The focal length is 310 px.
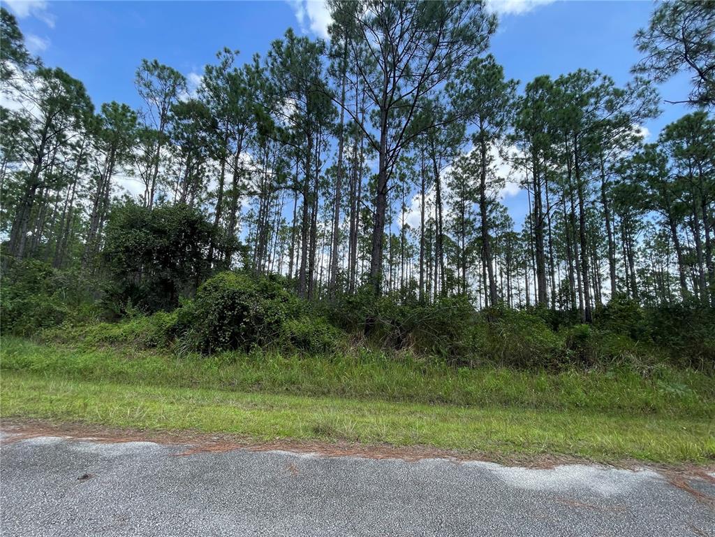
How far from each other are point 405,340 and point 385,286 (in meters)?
2.98

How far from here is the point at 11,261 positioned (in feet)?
42.5

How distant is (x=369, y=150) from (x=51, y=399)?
713 inches

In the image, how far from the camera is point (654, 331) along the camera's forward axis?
9.80m

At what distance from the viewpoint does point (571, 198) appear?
58.5 feet

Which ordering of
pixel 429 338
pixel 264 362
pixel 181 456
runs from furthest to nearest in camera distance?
pixel 429 338
pixel 264 362
pixel 181 456

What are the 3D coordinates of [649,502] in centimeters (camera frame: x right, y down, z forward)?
(218, 174, 233)

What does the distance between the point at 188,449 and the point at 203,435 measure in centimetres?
38

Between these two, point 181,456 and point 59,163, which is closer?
point 181,456

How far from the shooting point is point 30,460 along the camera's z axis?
8.68 ft

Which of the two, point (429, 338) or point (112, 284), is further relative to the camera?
point (112, 284)

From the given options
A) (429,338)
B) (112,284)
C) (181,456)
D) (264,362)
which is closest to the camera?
(181,456)

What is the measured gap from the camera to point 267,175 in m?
18.4

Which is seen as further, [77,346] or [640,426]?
[77,346]

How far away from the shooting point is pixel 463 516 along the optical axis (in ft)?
6.81

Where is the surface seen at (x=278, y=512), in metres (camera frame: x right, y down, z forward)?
(-0.52, 1.60, 2.06)

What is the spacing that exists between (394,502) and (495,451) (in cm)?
144

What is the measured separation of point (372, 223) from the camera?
2220 centimetres

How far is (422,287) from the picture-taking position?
12172 mm

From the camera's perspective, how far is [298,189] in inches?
700

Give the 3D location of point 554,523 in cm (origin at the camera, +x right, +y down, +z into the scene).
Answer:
(129, 167, 205)

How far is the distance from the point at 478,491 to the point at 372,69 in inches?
596

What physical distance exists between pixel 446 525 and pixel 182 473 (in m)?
2.03
